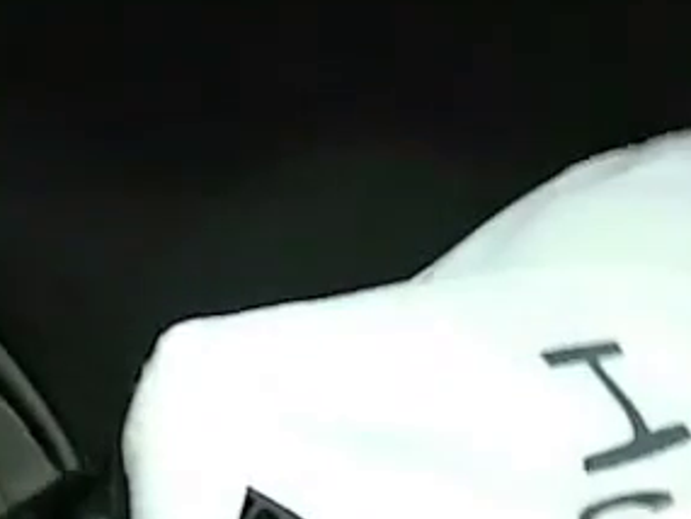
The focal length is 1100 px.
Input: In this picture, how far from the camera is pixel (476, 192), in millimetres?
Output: 218mm
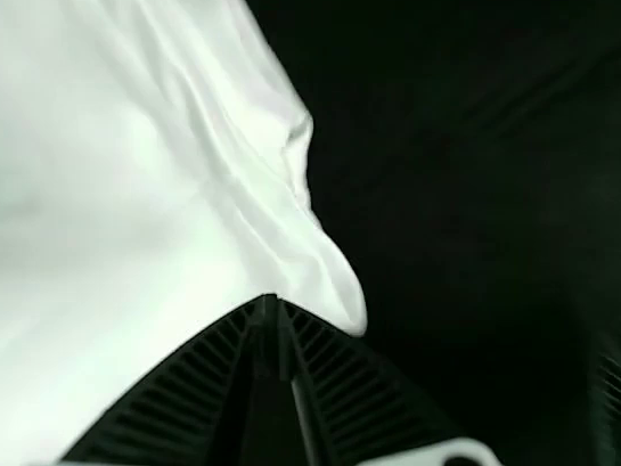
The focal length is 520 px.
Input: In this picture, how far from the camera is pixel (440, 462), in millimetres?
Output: 76mm
